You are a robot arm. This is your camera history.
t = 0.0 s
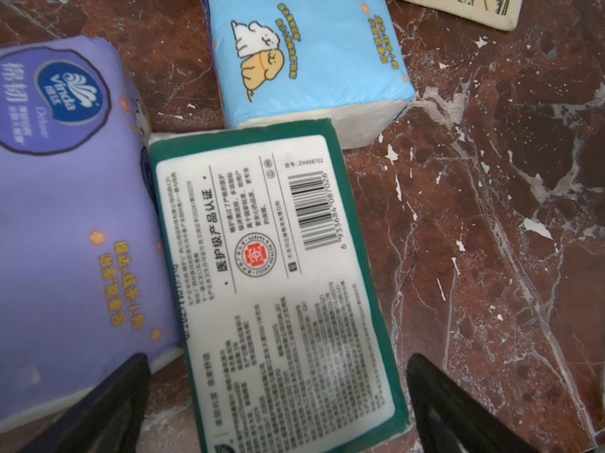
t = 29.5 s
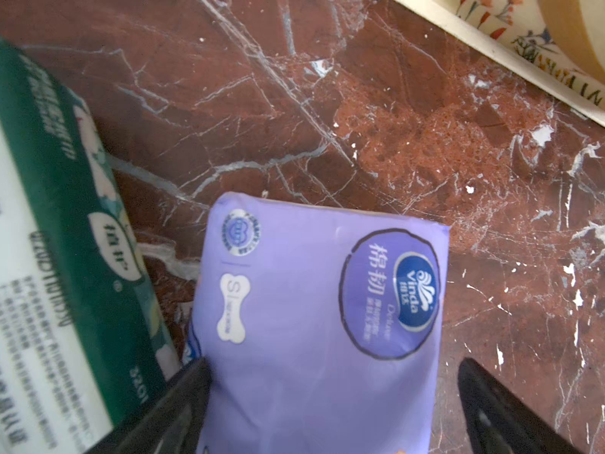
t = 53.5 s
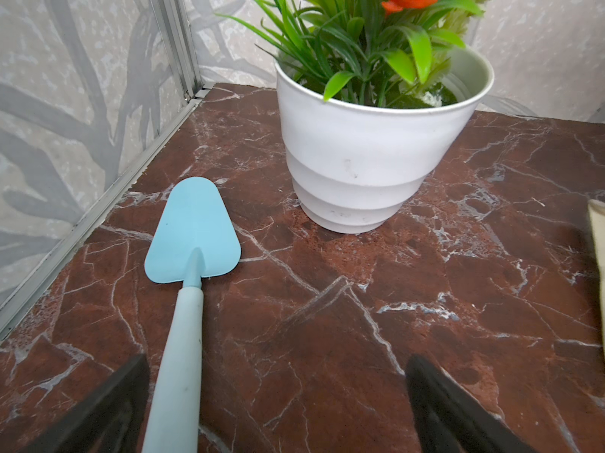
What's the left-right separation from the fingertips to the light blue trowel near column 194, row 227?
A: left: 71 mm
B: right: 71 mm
A
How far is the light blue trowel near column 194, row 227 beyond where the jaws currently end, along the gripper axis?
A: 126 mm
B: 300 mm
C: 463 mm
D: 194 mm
A
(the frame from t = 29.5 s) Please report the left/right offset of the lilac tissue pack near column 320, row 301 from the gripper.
Left: 6 mm
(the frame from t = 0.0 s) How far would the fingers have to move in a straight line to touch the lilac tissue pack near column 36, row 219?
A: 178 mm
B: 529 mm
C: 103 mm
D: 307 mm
C
